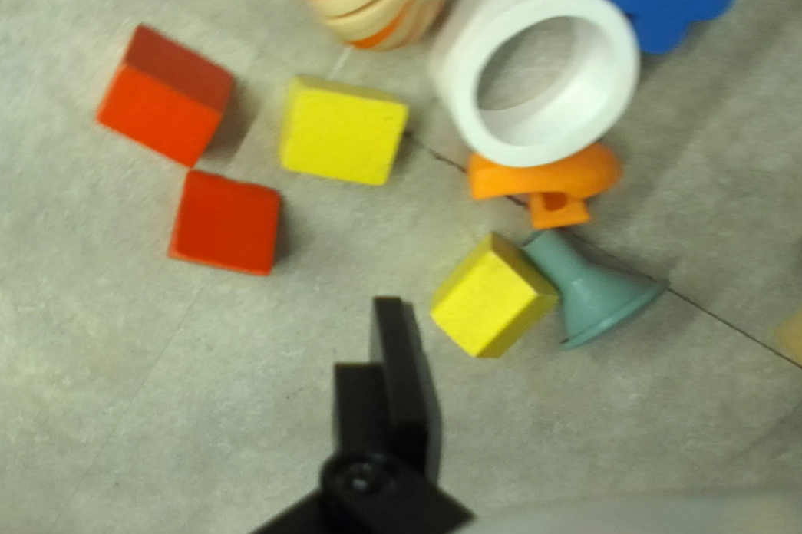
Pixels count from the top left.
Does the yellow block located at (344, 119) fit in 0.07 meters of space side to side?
Yes
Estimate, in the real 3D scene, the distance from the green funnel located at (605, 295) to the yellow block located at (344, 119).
0.141 meters
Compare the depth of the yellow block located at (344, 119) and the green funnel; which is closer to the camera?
The yellow block
